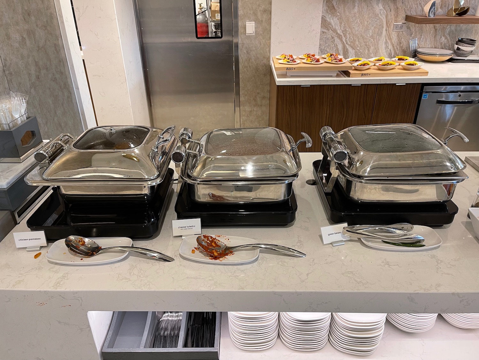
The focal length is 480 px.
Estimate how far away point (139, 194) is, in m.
1.314
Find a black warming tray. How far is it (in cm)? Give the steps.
Position in the image: (101, 216)
Edge pixels: (26, 223), (164, 211)
Size in the image = √((164 - 26)² + (223 - 211)²) = 139 px
Actual size ≈ 38.6 cm
Depth = focal length · actual size / size in the image = 480 · 38.6 / 139 = 133.3 cm
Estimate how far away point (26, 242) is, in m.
1.324
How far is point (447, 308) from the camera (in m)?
1.205
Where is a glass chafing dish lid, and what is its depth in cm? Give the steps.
Position in the image: (397, 151)
Edge pixels: (343, 145), (465, 164)
Size in the image = √((465 - 343)² + (164 - 145)²) = 123 px
Actual size ≈ 33.9 cm
Depth = focal length · actual size / size in the image = 480 · 33.9 / 123 = 132.3 cm
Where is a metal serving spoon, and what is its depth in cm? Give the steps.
Position in the image: (95, 248)
Edge pixels: (64, 243), (174, 259)
Size in the image = √((174 - 64)² + (259 - 243)²) = 111 px
Actual size ≈ 29.5 cm
Depth = focal length · actual size / size in the image = 480 · 29.5 / 111 = 127.6 cm
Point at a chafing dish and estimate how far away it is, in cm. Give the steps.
Position in the image: (106, 162)
Edge pixels: (25, 177), (170, 154)
Size in the image = √((170 - 25)² + (177 - 154)²) = 147 px
Actual size ≈ 39.8 cm
Depth = focal length · actual size / size in the image = 480 · 39.8 / 147 = 130.0 cm
